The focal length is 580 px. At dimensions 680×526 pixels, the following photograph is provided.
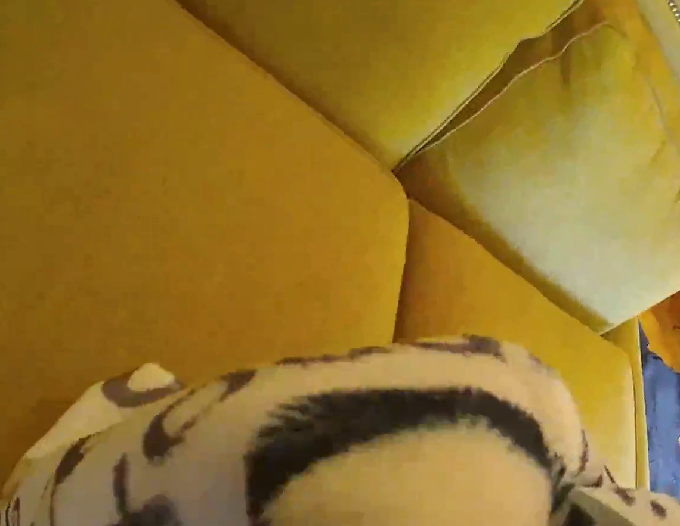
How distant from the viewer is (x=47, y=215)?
37.1 cm

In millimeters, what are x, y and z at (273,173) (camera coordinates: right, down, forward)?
(-57, -77, 517)

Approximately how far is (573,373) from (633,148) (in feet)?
1.086

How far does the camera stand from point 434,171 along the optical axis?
2.501ft

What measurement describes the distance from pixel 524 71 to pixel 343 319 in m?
0.390

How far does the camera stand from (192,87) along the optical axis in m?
0.486

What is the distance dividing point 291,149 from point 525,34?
305 millimetres

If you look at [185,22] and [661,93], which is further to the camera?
[661,93]

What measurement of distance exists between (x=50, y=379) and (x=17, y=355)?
22 mm

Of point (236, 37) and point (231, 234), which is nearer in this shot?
point (231, 234)

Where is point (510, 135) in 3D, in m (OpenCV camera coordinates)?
(0.210, -0.167, 0.722)

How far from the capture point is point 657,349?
2.934 metres

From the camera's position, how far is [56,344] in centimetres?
35.3

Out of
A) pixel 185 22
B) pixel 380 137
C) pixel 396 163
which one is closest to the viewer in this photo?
pixel 185 22

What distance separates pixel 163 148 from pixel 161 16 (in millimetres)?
125

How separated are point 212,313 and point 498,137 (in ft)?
1.497

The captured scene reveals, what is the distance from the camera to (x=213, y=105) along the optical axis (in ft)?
1.629

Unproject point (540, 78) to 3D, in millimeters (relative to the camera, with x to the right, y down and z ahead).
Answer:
(236, -230, 684)

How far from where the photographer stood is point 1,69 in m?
0.378

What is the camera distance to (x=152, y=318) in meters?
0.398

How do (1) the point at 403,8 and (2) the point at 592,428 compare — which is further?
(2) the point at 592,428

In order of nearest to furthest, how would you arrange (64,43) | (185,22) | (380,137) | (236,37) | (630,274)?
(64,43)
(185,22)
(236,37)
(380,137)
(630,274)

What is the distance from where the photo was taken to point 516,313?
2.405 ft
